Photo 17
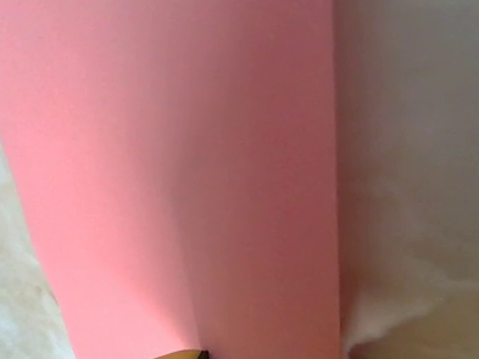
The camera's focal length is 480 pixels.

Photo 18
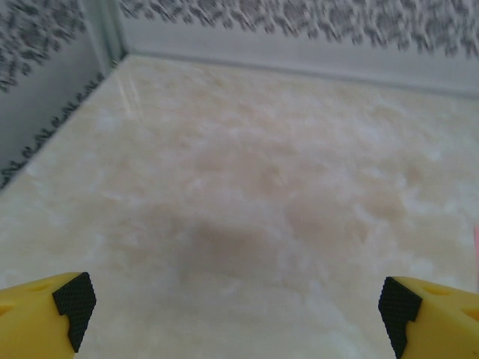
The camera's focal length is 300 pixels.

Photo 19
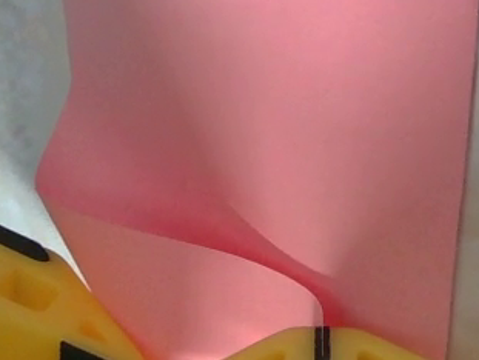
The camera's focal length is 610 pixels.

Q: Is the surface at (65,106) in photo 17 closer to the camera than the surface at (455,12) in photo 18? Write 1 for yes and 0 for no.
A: 1
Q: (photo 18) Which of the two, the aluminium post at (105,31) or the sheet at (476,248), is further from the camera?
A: the aluminium post
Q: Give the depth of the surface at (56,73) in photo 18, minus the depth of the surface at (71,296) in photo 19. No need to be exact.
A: 26 centimetres
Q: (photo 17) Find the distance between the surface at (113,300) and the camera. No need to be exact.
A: 12 centimetres
